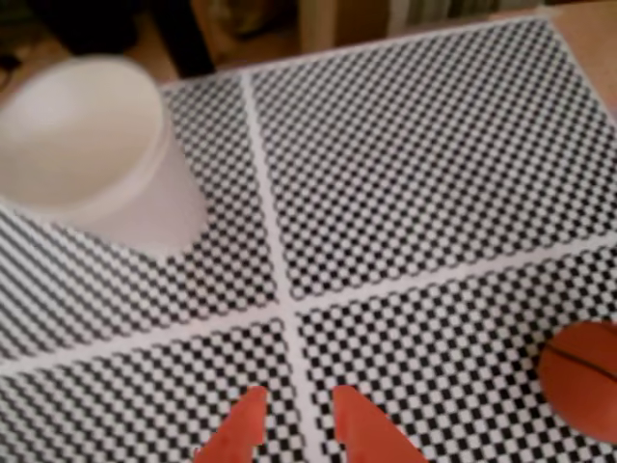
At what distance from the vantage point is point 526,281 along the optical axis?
23.8cm

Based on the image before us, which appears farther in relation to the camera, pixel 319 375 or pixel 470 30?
pixel 470 30

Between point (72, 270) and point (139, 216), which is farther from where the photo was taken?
point (72, 270)

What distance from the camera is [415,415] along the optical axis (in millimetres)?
211

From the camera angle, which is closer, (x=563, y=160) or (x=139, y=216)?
(x=139, y=216)

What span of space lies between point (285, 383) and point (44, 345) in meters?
0.17

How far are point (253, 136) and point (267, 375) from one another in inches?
7.58

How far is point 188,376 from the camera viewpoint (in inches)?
8.87

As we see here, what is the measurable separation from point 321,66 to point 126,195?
0.23 m

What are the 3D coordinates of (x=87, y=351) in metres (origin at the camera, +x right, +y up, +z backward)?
(-0.153, -0.081, -0.234)

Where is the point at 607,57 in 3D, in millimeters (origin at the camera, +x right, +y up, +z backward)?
(291, 173, -313)

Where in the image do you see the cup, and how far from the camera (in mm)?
[92, 145], 203 mm

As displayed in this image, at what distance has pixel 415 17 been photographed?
0.48 meters

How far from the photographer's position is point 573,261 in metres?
0.24

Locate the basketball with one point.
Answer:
(582, 381)

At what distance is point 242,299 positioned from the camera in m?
0.24

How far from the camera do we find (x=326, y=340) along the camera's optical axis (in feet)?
0.75

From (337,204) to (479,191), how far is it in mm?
112

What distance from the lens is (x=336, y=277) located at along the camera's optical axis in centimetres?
24.6
